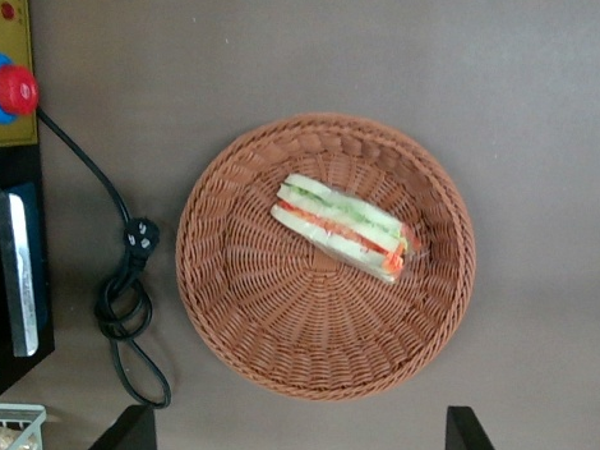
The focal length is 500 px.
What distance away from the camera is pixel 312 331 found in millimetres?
542

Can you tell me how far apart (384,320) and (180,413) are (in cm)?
27.2

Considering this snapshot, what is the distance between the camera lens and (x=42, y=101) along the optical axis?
526mm

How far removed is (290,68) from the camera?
50.0 cm

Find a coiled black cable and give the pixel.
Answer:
(124, 307)

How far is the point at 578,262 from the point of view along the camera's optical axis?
518 mm

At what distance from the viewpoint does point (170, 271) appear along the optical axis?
55.5 centimetres

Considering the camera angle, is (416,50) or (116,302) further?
(116,302)

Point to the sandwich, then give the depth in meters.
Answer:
(344,226), 0.431 meters

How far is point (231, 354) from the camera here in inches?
20.21

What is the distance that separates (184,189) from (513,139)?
1.134ft

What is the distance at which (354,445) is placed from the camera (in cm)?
58.8

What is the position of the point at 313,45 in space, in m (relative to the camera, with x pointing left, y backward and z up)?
(-0.014, -0.494, 0.174)

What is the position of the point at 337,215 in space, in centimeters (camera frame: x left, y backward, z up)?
(-3.4, -44.0, 0.8)

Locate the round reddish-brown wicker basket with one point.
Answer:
(300, 339)

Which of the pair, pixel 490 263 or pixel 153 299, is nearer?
pixel 490 263

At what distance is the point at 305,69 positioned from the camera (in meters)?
0.50

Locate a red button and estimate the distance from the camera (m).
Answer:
(8, 90), 0.443 m

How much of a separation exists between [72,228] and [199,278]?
6.21 inches

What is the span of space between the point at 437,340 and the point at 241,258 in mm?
220

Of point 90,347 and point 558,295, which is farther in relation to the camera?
point 90,347
